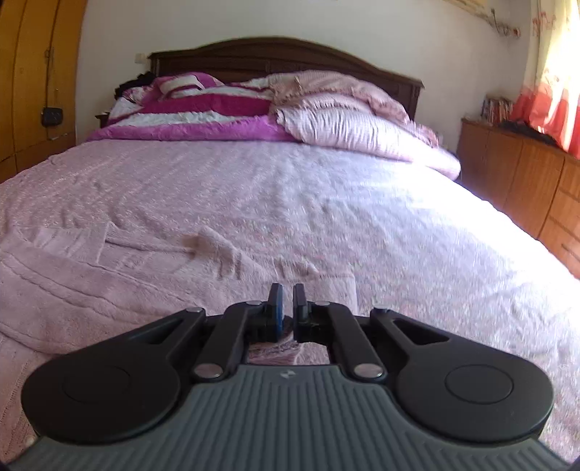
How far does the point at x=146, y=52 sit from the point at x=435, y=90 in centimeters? about 237.1 centimetres
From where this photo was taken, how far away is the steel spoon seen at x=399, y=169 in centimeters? can't see any steel spoon
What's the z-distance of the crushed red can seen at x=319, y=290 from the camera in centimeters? no crushed red can visible
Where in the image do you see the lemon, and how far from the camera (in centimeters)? can't see any lemon
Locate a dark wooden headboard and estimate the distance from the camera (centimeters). x=283, y=58, 167.6 centimetres
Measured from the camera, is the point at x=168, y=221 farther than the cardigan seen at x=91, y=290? yes
